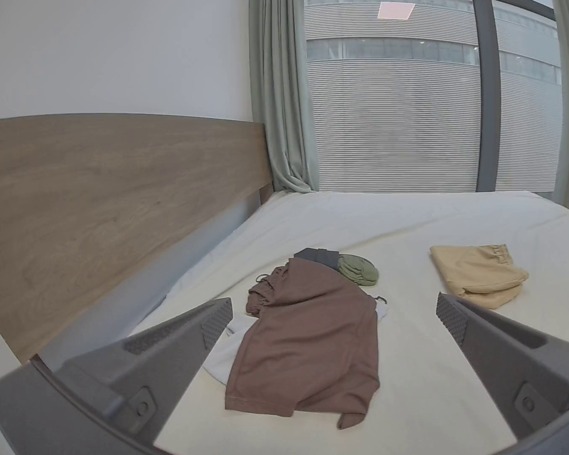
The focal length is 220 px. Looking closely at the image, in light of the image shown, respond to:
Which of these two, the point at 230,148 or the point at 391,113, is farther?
the point at 391,113

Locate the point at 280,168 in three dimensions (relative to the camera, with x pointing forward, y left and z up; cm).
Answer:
(137.1, 3.0, 37.5)

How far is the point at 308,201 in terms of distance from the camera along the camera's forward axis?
4.186 feet

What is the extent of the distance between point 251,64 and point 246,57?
5.6 centimetres

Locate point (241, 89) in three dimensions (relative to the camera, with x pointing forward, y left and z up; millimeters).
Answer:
(1145, 283, 798)

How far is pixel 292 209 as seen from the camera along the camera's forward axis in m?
1.16

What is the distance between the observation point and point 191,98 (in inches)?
29.73

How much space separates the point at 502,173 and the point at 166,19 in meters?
2.17

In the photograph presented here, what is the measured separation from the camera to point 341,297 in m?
0.48

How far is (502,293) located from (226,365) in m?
0.63

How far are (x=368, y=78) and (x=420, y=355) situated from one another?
5.108ft

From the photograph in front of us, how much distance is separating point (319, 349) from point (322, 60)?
1.62 metres

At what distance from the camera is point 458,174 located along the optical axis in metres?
1.28

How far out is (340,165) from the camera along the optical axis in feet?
4.83

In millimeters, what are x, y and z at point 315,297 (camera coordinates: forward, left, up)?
(476, -65, -155)

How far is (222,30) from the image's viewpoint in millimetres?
864

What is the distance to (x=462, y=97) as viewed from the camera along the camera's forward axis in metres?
1.06

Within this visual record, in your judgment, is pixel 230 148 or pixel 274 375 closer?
pixel 274 375

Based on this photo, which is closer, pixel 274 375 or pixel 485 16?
pixel 274 375

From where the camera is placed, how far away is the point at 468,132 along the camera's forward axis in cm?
114.1

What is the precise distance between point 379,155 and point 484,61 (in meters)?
1.11
